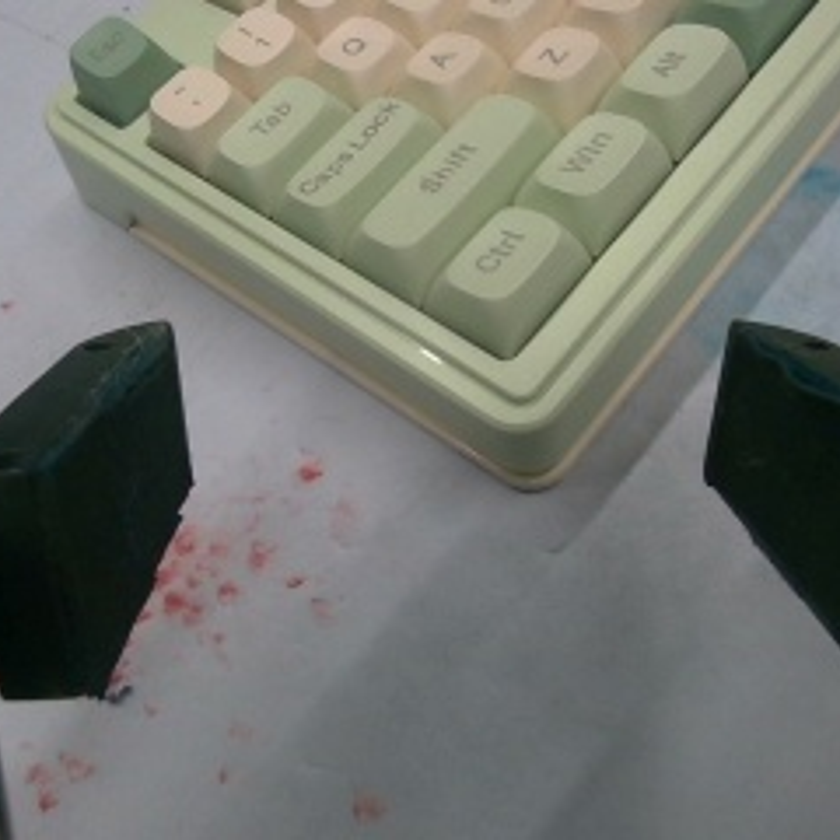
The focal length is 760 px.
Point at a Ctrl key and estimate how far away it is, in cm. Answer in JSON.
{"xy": [505, 285], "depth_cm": 11.5}
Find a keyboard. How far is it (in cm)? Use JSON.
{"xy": [467, 183], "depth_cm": 12.6}
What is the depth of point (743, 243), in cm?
13.8
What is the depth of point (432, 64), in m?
0.141
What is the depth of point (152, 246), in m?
0.183
